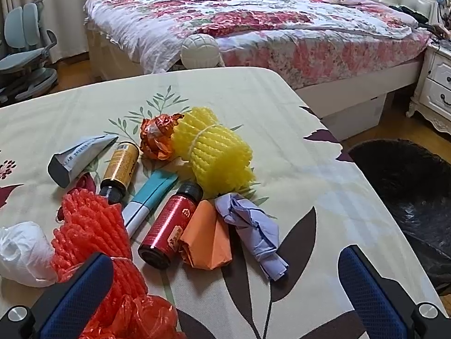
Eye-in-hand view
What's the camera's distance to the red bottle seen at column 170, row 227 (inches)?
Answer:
7.4 inches
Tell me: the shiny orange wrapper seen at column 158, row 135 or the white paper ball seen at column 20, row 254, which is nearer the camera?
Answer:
the white paper ball
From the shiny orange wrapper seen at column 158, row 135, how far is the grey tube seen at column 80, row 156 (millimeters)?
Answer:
78 millimeters
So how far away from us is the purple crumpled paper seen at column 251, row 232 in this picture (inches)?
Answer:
7.5 inches
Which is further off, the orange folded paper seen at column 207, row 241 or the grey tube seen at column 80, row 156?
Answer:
the grey tube
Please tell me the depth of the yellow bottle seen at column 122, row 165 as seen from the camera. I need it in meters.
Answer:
0.237 meters
